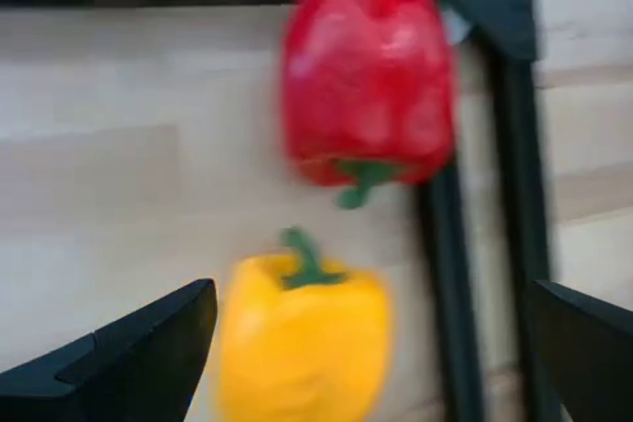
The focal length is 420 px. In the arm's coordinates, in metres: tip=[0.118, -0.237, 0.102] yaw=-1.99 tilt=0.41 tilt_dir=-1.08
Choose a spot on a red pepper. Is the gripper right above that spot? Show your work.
Red pepper: pixel (369, 88)
Where the gripper would land: (327, 273)
Offset right in the picture ≈ 0.015 m
Offset up in the picture ≈ 0.074 m
Picture right, in the arm's axes = (cos(yaw), sin(yaw)) = (cos(-1.99), sin(-1.99)) = (-0.407, -0.913)
Picture up, in the arm's axes = (-sin(yaw), cos(yaw)) = (0.913, -0.407)
Move = offset right × picture right + offset up × picture up = 0.015 × (-0.407, -0.913) + 0.074 × (0.913, -0.407) = (0.061, -0.044) m
Target = tip + move = (0.118, -0.237) + (0.061, -0.044) = (0.179, -0.281) m
Length of the move = √(0.061² + (-0.044)²) = 0.075 m
Lined up (within 0.02 m)? 0.075 ≥ 0.02, so no
